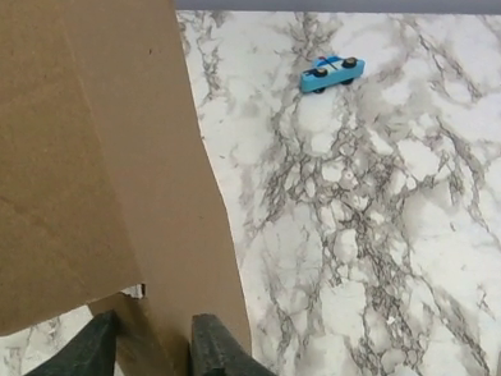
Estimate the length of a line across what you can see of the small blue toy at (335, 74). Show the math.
Physical span ≈ 7.2 cm
Endpoints: (302, 74), (361, 74)
Apparent span = 361 - 302 = 59 px
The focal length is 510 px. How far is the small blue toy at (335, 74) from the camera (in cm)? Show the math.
Depth = focal length × physical span / apparent span = 510 × 7.2 / 59 = 62.2 cm
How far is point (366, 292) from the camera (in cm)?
45.7
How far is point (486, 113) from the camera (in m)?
0.569
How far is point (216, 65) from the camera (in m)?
0.632
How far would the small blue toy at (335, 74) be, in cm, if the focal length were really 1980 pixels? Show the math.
Depth = focal length × physical span / apparent span = 1980 × 7.2 / 59 = 241.6 cm
